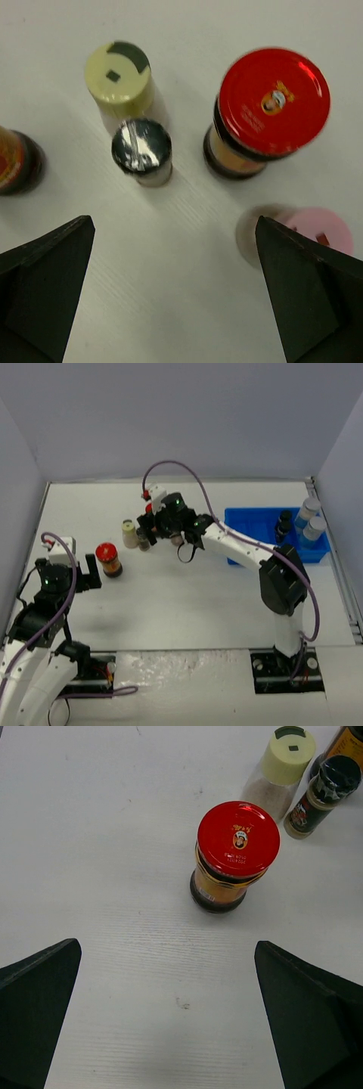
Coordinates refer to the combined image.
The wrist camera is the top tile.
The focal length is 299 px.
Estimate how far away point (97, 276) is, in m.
0.288
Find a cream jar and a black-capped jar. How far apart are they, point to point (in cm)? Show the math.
Cream jar: pixel (119, 75), depth ≈ 20.5 cm
Black-capped jar: pixel (141, 147), depth ≈ 20.0 cm
Gap across the image ≈ 5.3 cm
Depth gap = 20.5 - 20.0 = 0.5 cm
Total distance = √(gap across the image² + depth gap²) = √(5.3² + 0.5²) = 5.3 cm
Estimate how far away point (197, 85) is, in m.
0.314
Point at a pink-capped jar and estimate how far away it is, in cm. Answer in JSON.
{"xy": [315, 230], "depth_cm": 18.9}
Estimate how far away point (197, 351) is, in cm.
27.7
